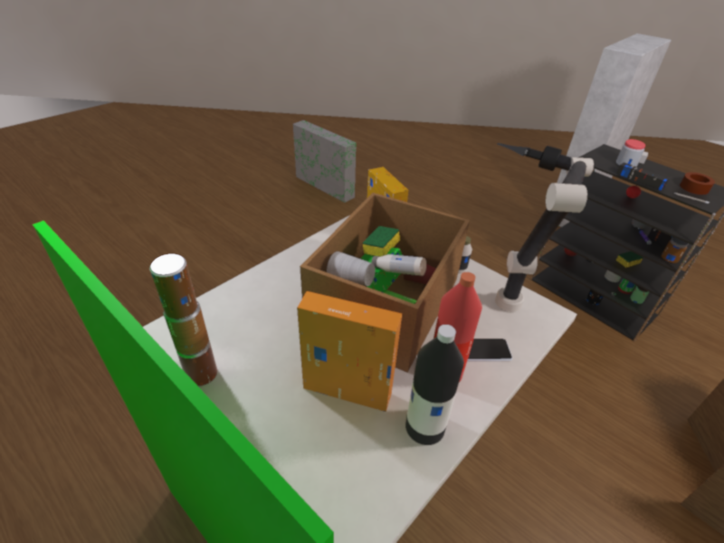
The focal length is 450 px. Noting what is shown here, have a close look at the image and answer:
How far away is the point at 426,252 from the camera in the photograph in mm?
1368

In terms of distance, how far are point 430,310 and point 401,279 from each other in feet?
0.883

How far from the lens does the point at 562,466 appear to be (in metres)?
1.766

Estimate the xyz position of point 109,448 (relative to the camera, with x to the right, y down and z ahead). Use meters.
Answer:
(-0.982, 0.690, 1.757)

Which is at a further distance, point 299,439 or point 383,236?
point 383,236

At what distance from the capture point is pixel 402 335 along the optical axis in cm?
104.2

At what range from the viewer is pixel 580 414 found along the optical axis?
6.403 feet

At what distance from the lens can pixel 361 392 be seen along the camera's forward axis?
1.005 m

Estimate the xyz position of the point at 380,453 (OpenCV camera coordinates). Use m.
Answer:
(0.039, 0.383, 0.947)

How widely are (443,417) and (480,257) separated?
1.998m

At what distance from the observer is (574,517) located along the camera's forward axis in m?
1.621

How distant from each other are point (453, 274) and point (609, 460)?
45.09 inches

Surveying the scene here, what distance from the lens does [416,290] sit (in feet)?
4.399

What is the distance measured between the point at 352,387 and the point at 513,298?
55.5 cm

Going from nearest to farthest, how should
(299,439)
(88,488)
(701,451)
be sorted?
(299,439) < (88,488) < (701,451)

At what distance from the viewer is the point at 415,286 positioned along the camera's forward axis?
1356 mm

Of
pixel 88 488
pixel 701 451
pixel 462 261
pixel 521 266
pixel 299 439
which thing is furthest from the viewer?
pixel 701 451

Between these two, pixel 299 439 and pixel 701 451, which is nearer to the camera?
pixel 299 439

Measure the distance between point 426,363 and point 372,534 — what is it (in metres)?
0.329

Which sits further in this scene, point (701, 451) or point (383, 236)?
point (701, 451)

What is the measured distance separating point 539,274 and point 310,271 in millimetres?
1984

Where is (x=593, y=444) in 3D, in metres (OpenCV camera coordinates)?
(0.945, 0.708, 1.842)

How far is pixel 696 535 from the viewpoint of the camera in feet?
5.212
